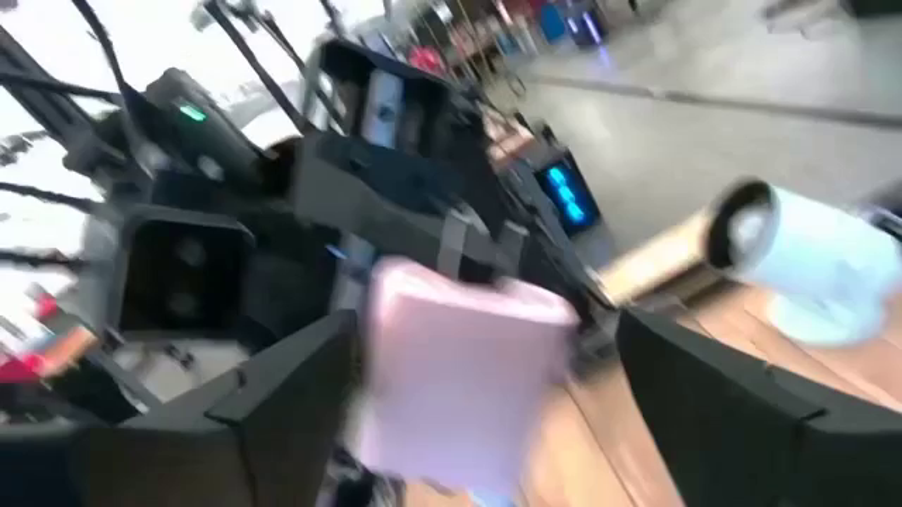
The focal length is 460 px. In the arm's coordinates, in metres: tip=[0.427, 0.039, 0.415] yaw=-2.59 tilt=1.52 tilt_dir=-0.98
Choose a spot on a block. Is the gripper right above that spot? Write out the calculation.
Block: at (465, 368)
Where the gripper would land: (493, 329)
Gap right in the picture ≈ -0.007 m
Gap up in the picture ≈ -0.013 m
Picture right, in the arm's axes = (cos(yaw), sin(yaw)) = (cos(-2.59), sin(-2.59)) = (-0.852, -0.524)
Picture up, in the arm's axes = (-sin(yaw), cos(yaw)) = (0.524, -0.852)
Move = gap right × picture right + gap up × picture up = -0.007 × (-0.852, -0.524) + (-0.013) × (0.524, -0.852) = (-0.001, 0.015) m
Target = tip + move = (0.427, 0.039) + (-0.001, 0.015) = (0.426, 0.054) m
Length of the move = √((-0.001)² + 0.015²) = 0.015 m
Lined up (within 0.02 m)? 0.015 < 0.02, so yes
